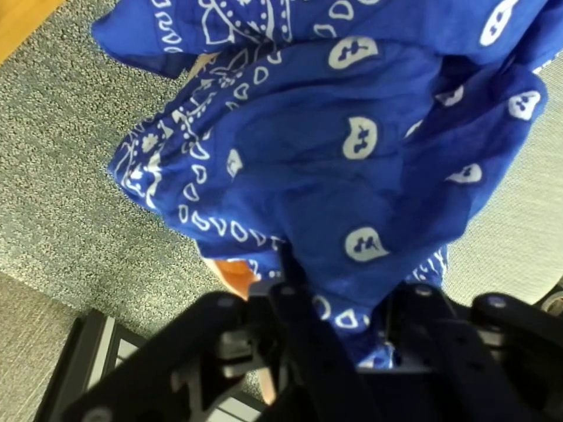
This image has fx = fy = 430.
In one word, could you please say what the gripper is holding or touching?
Cloth

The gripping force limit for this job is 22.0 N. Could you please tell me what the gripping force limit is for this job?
The gripping force limit is 22.0 N.

i need the depth for point (158, 122)
Round it.
~0.18 meters

Compute the depth of the blue cloth at (339, 282) in camera coordinates. Round it.
~0.13 meters

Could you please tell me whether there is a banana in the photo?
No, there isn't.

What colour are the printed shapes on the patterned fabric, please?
White

